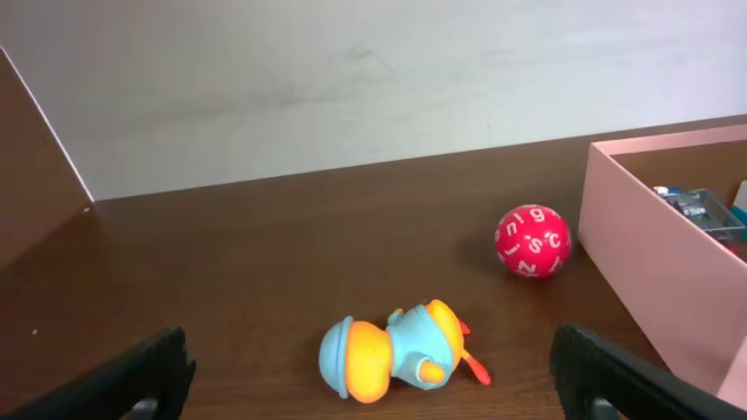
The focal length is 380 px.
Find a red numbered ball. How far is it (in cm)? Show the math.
Pixel: (532, 232)
Opposite edges: (533, 205), (533, 277)
Apparent size = 277 - 205 = 72 px
Actual size ~ 6.2 cm
Depth = focal length * actual size / apparent size = 380 * 6.2 / 72 = 32.7 cm
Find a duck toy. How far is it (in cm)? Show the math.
Pixel: (413, 351)
Opposite edges: (319, 364), (464, 341)
Apparent size = sqrt((464 - 319)**2 + (364 - 341)**2) = 147 px
Actual size ~ 10.0 cm
Depth = focal length * actual size / apparent size = 380 * 10.0 / 147 = 25.9 cm
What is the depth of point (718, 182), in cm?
34.3
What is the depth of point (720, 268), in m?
0.202
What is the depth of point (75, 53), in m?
0.566
